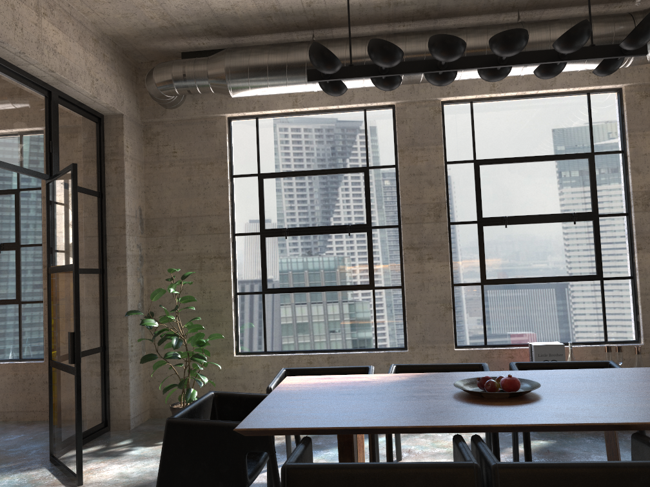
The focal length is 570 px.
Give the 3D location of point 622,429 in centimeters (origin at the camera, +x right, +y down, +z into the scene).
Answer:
(121, 76, 232)

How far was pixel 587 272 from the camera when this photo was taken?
564cm

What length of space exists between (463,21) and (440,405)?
4.08 m

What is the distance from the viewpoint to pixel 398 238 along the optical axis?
587 centimetres

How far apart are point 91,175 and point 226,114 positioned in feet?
4.88

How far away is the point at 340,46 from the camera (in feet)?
17.2

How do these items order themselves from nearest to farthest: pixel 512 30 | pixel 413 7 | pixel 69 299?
pixel 512 30 → pixel 69 299 → pixel 413 7

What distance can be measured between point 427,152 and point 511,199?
97 centimetres

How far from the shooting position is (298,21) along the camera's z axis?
5.34m

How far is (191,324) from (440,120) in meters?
3.23

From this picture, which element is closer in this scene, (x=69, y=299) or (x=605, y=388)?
(x=605, y=388)

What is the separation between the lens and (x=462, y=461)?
6.55 ft

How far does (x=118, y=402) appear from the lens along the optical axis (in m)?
5.58

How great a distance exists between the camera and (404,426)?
2414 mm

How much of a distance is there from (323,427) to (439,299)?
347cm

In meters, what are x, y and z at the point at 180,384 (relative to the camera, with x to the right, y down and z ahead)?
(-1.32, 1.30, 5.26)

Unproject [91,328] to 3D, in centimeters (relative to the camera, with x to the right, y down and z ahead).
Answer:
(-219, 80, 538)

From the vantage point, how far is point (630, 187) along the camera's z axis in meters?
5.59

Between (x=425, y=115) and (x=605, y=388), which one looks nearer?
(x=605, y=388)

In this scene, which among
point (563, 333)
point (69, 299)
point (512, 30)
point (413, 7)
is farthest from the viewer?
point (563, 333)

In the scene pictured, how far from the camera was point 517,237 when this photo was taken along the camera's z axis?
574 centimetres

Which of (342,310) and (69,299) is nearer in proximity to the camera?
(69,299)

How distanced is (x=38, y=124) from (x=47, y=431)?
3.00 metres
